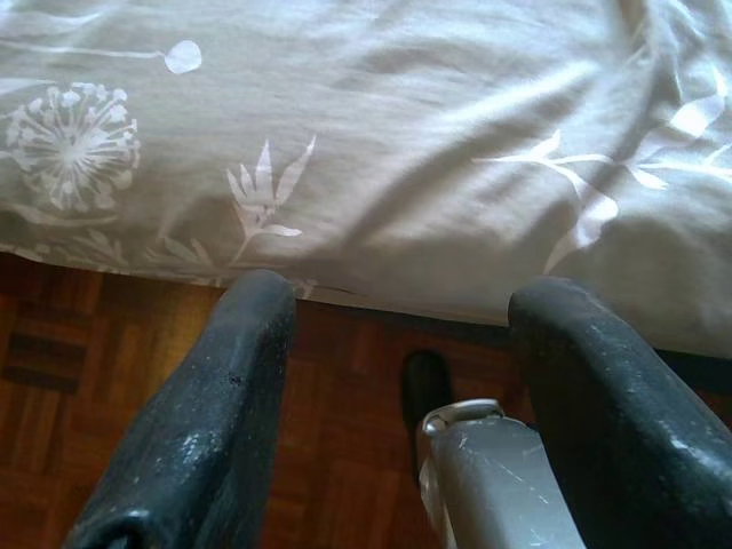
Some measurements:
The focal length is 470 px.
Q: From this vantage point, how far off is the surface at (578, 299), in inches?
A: Roughly 3.3 inches.
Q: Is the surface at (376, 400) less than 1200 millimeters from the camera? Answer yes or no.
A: Yes.
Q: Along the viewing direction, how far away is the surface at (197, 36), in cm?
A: Roughly 23.3 centimeters.
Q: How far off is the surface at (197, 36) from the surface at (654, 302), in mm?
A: Roughly 276 millimeters.
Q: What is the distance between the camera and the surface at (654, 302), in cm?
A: Roughly 24.0 centimeters.
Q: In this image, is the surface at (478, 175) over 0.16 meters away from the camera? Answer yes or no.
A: Yes.
